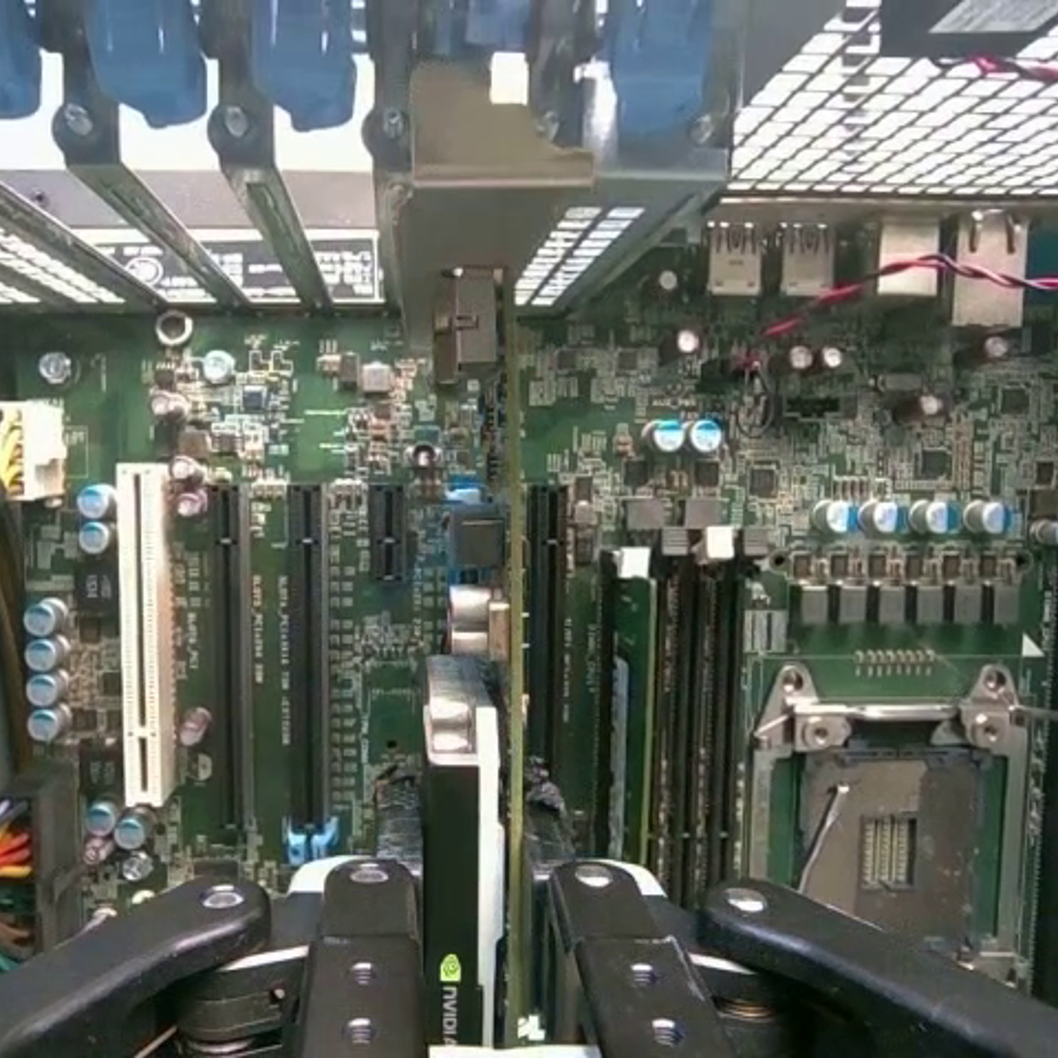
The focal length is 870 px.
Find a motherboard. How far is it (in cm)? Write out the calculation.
Position in the image: (799, 534)
Endpoints: (27, 552), (1051, 627)
Size in the image = √((1051 - 27)² + (627 - 552)²) = 1027 px
Physical size ≈ 27.4 cm
Depth = focal length · physical size / size in the image = 870 · 27.4 / 1027 = 23.2 cm
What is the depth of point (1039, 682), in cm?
23.3
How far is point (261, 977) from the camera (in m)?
0.09
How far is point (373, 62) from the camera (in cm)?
10.9
